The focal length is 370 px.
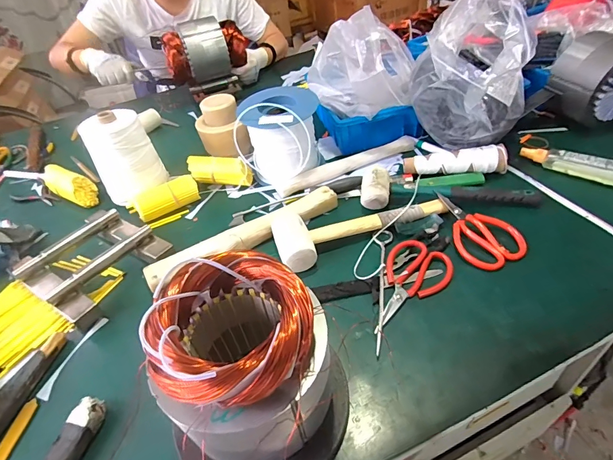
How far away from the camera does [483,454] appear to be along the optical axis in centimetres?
67.6

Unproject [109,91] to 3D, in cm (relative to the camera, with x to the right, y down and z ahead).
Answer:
(-110.2, -77.2, 208.8)

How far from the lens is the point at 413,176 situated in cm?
69.1

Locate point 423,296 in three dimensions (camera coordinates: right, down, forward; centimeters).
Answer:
(15.8, 9.1, 50.7)

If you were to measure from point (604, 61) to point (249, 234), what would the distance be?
69.0 cm

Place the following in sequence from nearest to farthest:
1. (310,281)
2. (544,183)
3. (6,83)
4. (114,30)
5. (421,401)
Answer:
(421,401), (310,281), (544,183), (114,30), (6,83)

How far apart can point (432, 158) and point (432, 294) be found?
28.1cm

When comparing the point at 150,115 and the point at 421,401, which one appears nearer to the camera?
the point at 421,401

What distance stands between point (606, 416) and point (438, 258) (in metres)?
0.900

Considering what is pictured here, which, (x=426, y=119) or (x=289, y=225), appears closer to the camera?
(x=289, y=225)

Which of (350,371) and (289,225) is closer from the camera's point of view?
(350,371)

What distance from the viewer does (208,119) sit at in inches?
29.91

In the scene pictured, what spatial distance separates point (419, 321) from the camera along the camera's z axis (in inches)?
18.95

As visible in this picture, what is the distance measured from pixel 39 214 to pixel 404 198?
71.6 centimetres

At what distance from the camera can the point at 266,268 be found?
33.0 cm

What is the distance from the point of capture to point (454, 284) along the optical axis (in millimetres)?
519

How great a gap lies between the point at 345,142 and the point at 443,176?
20.6cm

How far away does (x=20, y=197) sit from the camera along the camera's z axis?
801 mm

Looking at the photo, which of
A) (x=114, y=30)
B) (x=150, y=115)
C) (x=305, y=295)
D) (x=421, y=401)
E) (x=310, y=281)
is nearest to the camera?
(x=305, y=295)

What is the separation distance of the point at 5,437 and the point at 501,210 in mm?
730

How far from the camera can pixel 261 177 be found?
0.737 metres

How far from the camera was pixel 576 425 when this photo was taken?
1010 mm

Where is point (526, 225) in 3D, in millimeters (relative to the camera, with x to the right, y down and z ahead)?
(336, -7, 570)
